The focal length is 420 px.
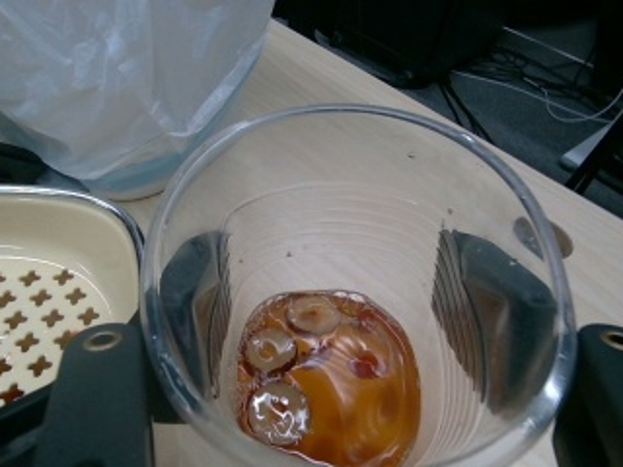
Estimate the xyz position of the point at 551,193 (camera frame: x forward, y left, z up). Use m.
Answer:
(0.413, -0.230, 0.038)

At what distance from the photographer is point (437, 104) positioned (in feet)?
5.58

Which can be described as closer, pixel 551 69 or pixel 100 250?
pixel 100 250

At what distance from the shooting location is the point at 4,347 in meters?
0.14

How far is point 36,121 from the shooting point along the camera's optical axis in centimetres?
24.8

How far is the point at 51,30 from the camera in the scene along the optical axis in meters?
0.21

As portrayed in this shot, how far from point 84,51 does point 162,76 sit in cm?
4.3

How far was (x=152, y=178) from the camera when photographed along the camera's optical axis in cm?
31.4

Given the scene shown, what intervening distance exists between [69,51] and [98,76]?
0.02 m

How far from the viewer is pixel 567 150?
1607 mm

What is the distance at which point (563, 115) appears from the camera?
1780 millimetres

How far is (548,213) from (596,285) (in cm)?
7.8

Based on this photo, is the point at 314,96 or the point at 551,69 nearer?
the point at 314,96

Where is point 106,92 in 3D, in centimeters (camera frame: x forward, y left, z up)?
(23.3, 11.6, 8.0)

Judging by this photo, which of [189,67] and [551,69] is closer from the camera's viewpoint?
[189,67]

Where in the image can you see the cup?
(351, 224)

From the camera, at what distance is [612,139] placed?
929 mm

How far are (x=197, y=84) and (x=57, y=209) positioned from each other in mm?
144
